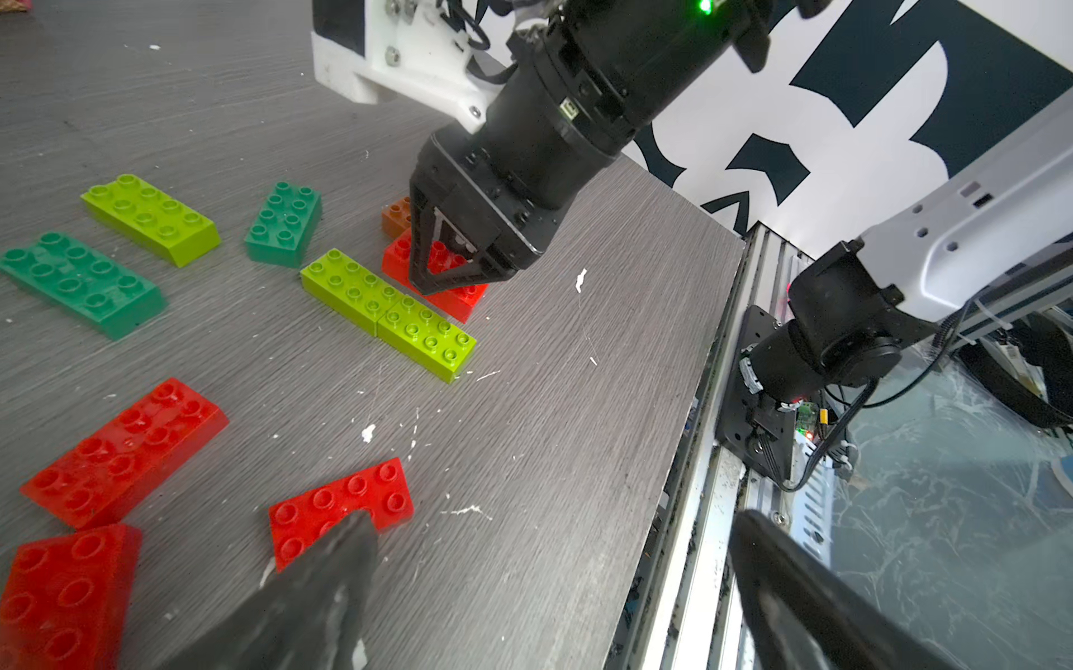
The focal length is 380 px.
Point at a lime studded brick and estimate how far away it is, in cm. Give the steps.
Pixel: (128, 205)
Opposite edges: (137, 243), (165, 194)
Size in the image = sqrt((165 - 137)^2 + (243 - 194)^2) = 56 px
Real size ≈ 3.6 cm
Depth = focal length * real size / size in the image = 380 * 3.6 / 56 = 24.4 cm
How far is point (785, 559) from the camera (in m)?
0.075
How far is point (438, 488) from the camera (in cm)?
23.7
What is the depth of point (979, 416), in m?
0.534
